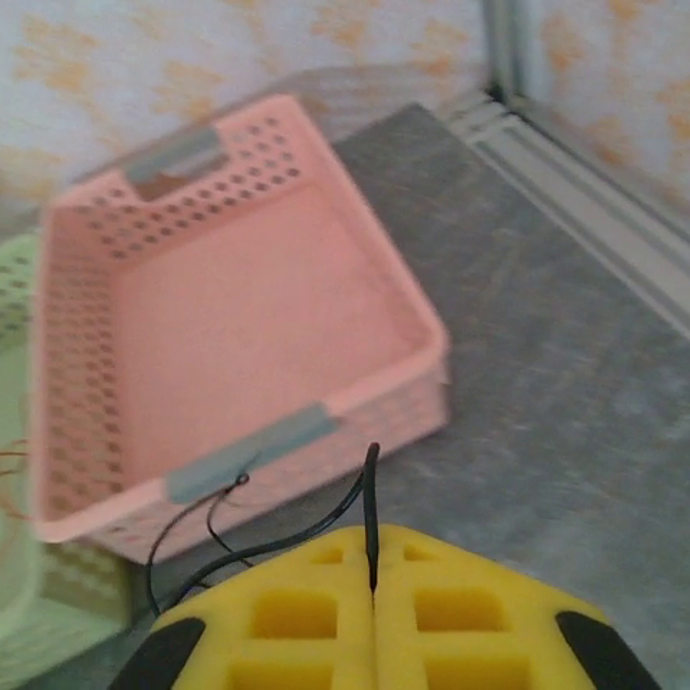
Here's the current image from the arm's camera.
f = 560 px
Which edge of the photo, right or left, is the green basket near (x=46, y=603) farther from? right
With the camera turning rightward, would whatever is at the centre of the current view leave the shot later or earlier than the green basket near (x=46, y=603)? later
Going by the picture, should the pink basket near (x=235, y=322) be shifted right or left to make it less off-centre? right
